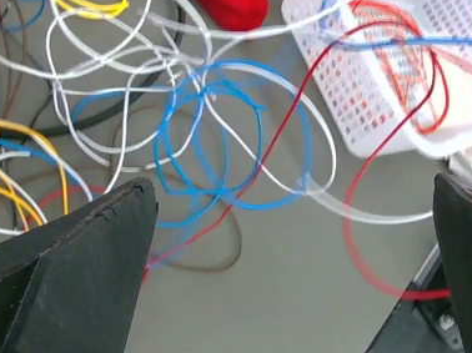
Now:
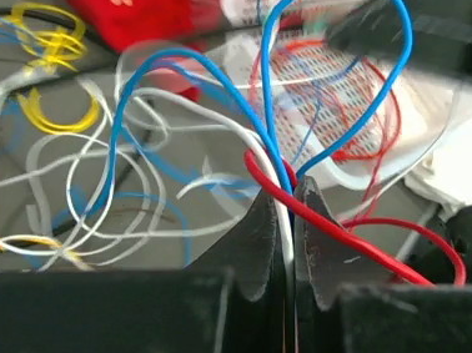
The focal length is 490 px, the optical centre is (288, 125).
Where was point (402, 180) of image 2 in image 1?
[447, 161]
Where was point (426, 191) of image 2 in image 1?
[470, 175]
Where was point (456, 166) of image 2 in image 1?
out of view
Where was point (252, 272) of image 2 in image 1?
on the gripper
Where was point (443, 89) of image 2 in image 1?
out of view
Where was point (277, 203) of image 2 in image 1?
moved
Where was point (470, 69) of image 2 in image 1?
moved
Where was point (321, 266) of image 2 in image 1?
on the gripper
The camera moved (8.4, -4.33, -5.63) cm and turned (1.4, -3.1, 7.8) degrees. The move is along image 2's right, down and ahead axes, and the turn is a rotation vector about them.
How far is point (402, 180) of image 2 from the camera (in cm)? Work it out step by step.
Match in image 1: (447, 161)
Lens distortion: small
Corrected for the turn = (447, 161) rotated by (-1.4, 3.1, -7.8) degrees = (481, 150)
Shift in x = 481 - 402 = 79 px
Pixels from centre = 481 - 288 = 193 px
Depth = (focal length * move right - pixels from centre * move ahead) / shift = (490 * 8.4 - 193 * (-5.63)) / 79 = (4116 - (-1086.59)) / 79 = 5202.59 / 79 = 65.9 cm
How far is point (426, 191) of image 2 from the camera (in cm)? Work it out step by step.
Match in image 1: (470, 175)
Lens distortion: small
Corrected for the turn = (470, 175) rotated by (-1.4, 3.1, -7.8) degrees = (507, 161)
Shift in x = 507 - 426 = 81 px
Pixels from centre = 507 - 288 = 219 px
Depth = (focal length * move right - pixels from centre * move ahead) / shift = (490 * 8.4 - 219 * (-5.63)) / 81 = (4116 - (-1232.97)) / 81 = 5348.97 / 81 = 66.0 cm
